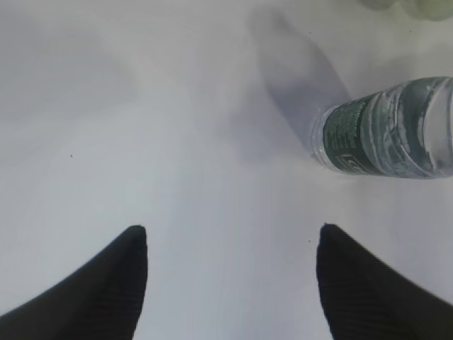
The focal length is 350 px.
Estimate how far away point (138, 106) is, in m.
0.270
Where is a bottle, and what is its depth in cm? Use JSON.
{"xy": [392, 132], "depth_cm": 19.1}
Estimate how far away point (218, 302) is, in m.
0.278
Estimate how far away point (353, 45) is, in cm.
29.9
